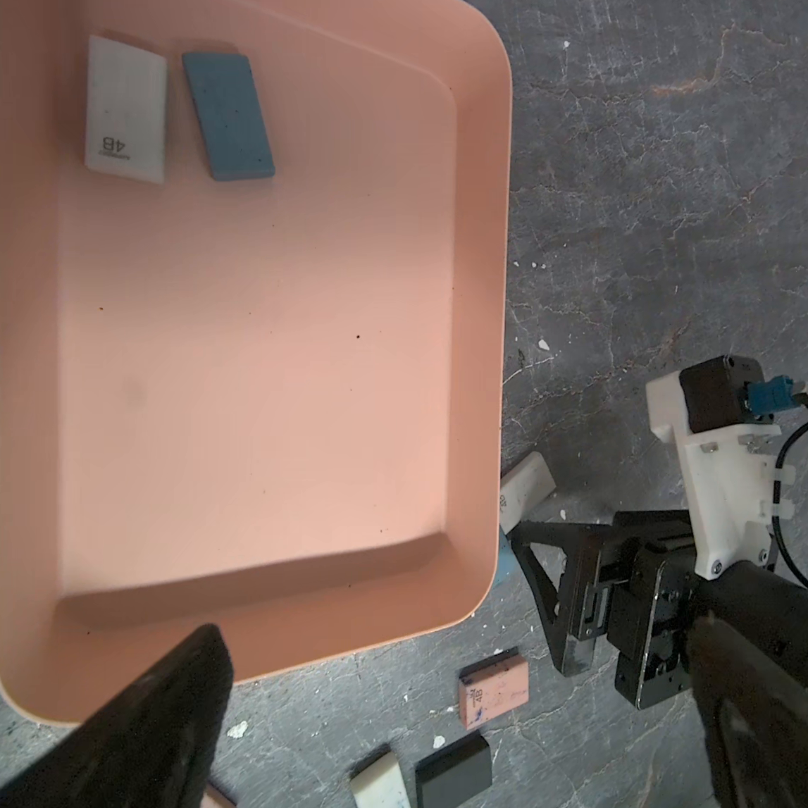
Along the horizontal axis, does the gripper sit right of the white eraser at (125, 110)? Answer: yes
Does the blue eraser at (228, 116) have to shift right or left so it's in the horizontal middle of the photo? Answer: right
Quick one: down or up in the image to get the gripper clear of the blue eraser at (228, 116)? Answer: down
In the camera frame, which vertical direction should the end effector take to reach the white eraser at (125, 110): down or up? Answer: up
